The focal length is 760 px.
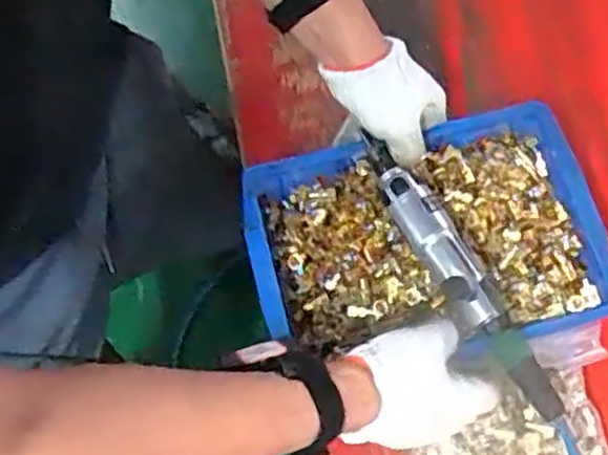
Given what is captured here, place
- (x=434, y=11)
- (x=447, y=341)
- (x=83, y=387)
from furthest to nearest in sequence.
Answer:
(x=434, y=11), (x=447, y=341), (x=83, y=387)

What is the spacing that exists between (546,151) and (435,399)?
0.254 m

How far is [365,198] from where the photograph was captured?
2.237 feet

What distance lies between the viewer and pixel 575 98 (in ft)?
2.508

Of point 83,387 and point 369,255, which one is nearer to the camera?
point 83,387

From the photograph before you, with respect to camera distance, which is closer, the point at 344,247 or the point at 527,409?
the point at 527,409

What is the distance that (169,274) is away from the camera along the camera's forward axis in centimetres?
151.1

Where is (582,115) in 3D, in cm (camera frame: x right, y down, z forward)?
(28.4, -11.4, 76.1)

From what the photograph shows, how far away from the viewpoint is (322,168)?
69.2 centimetres

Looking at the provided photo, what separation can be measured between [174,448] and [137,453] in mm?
26

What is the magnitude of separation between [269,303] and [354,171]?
0.145 meters

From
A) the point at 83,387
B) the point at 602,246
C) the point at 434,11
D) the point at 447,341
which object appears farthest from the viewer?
the point at 434,11

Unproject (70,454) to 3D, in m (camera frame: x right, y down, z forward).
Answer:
(-0.123, 0.121, 0.408)

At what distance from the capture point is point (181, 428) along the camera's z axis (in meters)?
0.464

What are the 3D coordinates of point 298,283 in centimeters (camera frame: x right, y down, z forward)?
(-0.5, 5.0, 67.9)

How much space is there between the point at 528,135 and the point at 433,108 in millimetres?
102

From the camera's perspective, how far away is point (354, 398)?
0.529 metres

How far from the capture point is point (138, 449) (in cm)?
43.8

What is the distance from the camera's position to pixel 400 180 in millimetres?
639

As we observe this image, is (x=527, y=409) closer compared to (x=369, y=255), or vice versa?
(x=527, y=409)

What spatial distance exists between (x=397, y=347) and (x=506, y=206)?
0.579 ft

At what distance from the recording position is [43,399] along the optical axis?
0.420m

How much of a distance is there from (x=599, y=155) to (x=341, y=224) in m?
0.279
